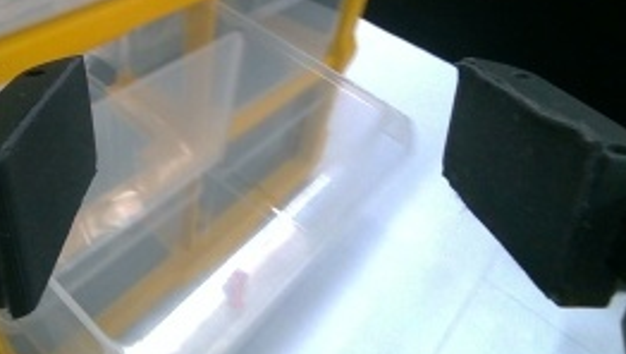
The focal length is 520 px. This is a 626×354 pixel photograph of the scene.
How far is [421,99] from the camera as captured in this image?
544mm

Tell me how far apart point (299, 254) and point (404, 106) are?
410 millimetres

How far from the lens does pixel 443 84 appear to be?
22.52 inches

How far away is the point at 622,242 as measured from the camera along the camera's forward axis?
0.283 feet

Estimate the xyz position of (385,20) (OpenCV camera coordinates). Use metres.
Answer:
(0.145, -0.319, 1.062)

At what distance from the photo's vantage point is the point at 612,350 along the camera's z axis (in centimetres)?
38.6

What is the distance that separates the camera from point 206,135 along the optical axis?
0.744ft

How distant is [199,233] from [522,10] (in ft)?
2.536

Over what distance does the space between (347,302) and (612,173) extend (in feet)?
0.942

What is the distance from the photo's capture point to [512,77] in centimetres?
10.3

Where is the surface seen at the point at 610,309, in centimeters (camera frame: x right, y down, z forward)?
(20.8, 9.3, 41.0)

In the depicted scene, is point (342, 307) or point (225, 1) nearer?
point (225, 1)

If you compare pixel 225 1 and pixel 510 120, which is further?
pixel 225 1

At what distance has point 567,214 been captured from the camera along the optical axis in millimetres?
86

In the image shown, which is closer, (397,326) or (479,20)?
(397,326)

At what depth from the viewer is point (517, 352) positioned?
364 millimetres

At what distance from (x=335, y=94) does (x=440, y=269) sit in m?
0.245

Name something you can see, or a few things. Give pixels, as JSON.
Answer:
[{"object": "pulled-out clear drawer", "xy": [209, 209]}]
